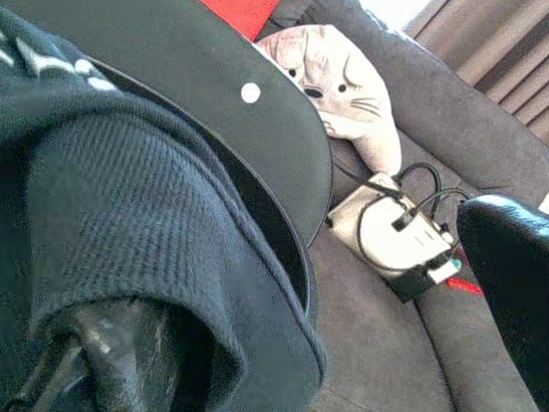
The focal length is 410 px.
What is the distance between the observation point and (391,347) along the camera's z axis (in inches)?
30.95

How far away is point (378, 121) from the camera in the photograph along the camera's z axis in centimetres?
93.7

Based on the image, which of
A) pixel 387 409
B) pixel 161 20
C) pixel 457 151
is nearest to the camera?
pixel 161 20

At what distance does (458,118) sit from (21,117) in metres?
1.133

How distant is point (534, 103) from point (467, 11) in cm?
35.9

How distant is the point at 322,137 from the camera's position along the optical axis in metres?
0.460

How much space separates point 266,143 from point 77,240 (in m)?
0.383

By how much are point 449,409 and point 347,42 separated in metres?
0.769

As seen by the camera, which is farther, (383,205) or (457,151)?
(457,151)

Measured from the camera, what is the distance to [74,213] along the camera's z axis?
0.216 ft

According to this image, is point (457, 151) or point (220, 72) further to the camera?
point (457, 151)

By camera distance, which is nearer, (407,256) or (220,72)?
(220,72)

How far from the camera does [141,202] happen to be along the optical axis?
6.8cm

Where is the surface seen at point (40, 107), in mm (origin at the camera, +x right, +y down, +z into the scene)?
(-45, -19, 78)

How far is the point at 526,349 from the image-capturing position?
8.4 centimetres

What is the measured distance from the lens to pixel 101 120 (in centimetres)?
8.0

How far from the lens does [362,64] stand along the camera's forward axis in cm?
88.1

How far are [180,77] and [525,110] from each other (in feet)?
4.151

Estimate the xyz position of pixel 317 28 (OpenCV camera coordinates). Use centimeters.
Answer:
(9.6, -39.0, 87.9)

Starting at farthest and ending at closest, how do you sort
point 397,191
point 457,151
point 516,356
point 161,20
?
1. point 457,151
2. point 397,191
3. point 161,20
4. point 516,356

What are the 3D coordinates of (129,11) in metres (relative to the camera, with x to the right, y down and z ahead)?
(-0.143, -0.193, 0.394)

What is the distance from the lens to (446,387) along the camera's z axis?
81.4cm

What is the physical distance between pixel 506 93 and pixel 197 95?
1196 millimetres
